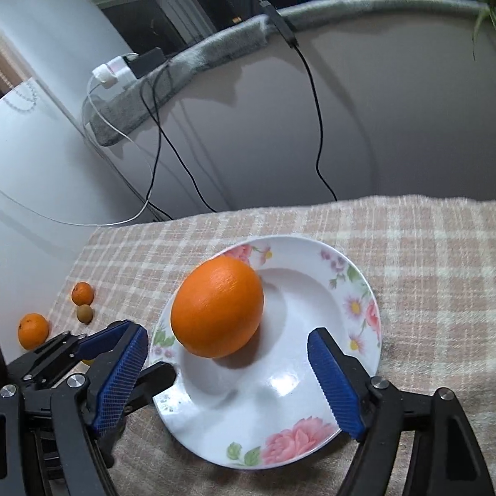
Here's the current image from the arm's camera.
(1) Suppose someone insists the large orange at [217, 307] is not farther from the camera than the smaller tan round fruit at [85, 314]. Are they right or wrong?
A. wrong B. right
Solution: B
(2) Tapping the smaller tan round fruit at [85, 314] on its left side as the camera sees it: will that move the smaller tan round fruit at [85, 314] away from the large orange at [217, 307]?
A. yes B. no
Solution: B
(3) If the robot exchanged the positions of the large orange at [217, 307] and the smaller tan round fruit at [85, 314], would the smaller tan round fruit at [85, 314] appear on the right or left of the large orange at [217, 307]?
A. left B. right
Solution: B
